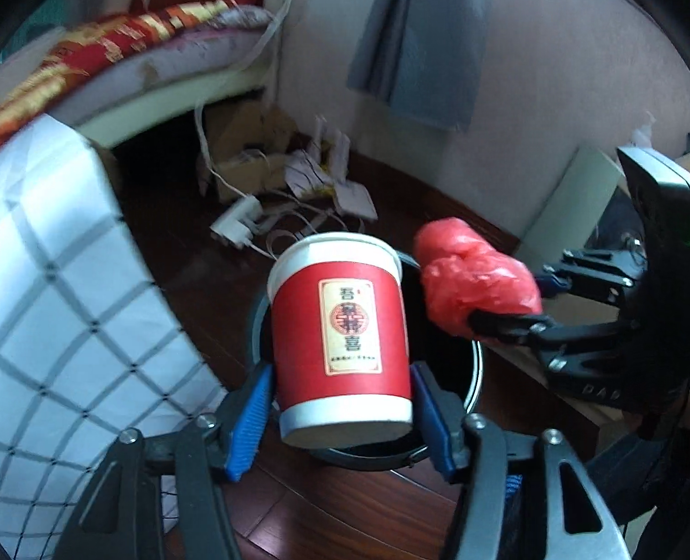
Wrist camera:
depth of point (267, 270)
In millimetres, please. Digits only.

573

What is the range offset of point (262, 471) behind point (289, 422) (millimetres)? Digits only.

252

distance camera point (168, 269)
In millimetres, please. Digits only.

536

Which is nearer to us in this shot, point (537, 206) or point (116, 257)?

point (116, 257)

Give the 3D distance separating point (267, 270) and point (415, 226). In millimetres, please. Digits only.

416

